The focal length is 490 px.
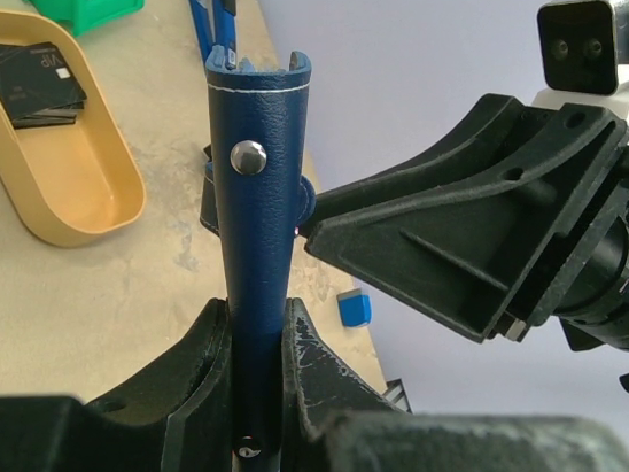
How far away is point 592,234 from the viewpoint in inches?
7.65

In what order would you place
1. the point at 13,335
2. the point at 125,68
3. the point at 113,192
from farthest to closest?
the point at 125,68 → the point at 113,192 → the point at 13,335

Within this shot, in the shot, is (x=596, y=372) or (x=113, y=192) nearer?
(x=113, y=192)

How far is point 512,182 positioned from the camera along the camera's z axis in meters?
0.187

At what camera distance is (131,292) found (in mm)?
434

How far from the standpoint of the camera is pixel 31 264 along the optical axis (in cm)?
36.3

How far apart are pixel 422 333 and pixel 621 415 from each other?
0.270m

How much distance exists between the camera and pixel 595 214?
19.2cm

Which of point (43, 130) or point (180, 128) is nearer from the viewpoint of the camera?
point (43, 130)

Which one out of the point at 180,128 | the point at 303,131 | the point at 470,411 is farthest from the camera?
the point at 180,128

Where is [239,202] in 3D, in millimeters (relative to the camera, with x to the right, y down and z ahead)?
(-15, -6, 94)

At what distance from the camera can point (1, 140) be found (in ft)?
1.120

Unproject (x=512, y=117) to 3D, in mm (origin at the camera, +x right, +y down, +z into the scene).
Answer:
(89, -53, 226)

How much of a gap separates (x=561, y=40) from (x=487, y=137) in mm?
59

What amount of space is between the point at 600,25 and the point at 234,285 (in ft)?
0.648

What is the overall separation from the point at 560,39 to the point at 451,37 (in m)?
0.548

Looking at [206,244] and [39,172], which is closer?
[39,172]

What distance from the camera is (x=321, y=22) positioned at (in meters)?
0.834

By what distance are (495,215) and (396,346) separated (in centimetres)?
63.4

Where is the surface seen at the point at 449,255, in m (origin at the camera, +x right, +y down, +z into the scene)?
(0.051, 0.007, 0.192)

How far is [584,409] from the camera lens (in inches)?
26.69

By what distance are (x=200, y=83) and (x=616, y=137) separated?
538 mm

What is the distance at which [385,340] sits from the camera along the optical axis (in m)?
0.806
